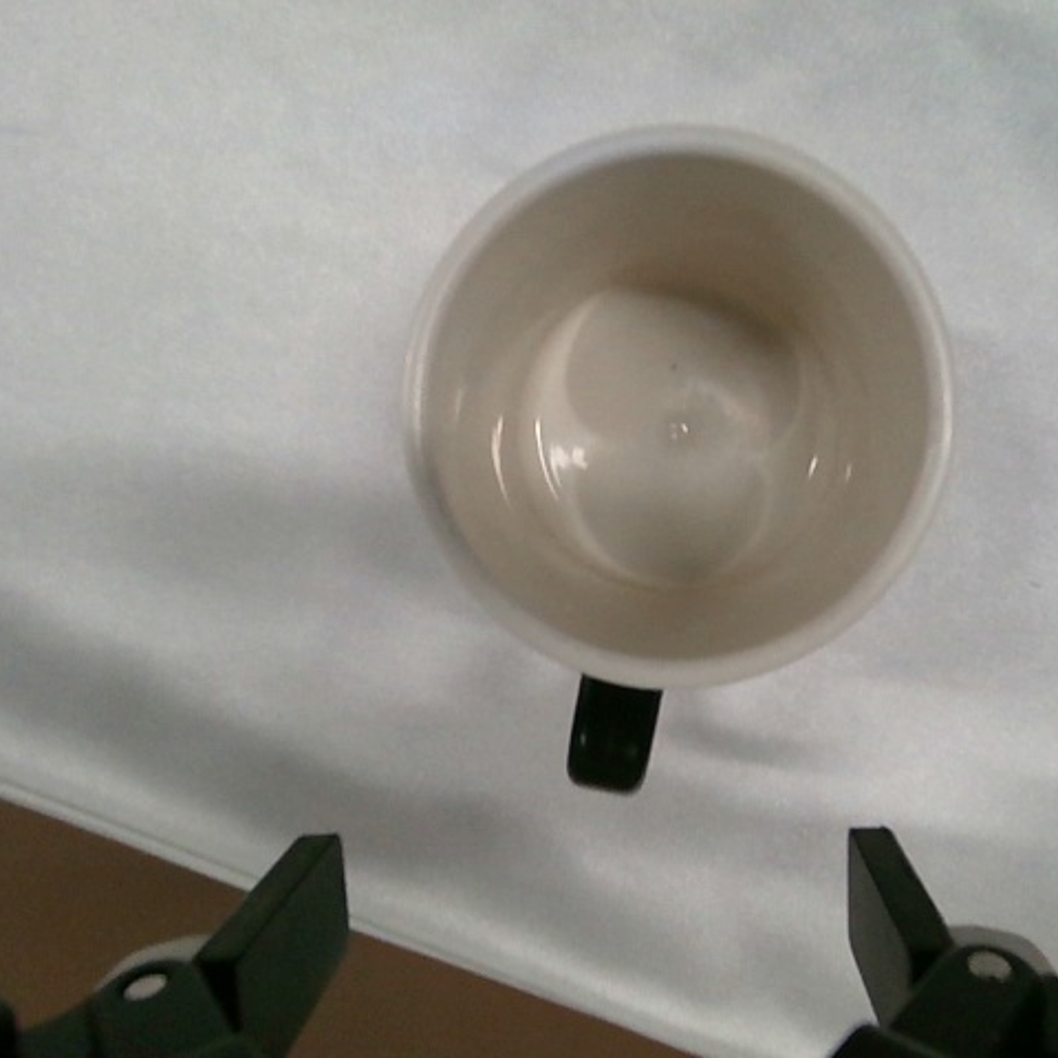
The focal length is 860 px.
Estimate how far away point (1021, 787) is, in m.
0.229
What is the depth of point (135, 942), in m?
0.244
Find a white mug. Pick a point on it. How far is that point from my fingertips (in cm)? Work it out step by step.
Where the fingertips would meet: at (598, 843), depth ≈ 16.4 cm
White mug: at (677, 373), depth ≈ 22.8 cm
Forward = object depth - fingertip depth = 22.8 - 16.4 = 6.4 cm
Right of the fingertips ≈ 1.7 cm
Down from the fingertips ≈ -10.2 cm
Total distance = √(forward² + right² + down²) = √(6.4² + 1.7² + (-10.2)²) = 12.2 cm
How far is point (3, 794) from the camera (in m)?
0.236
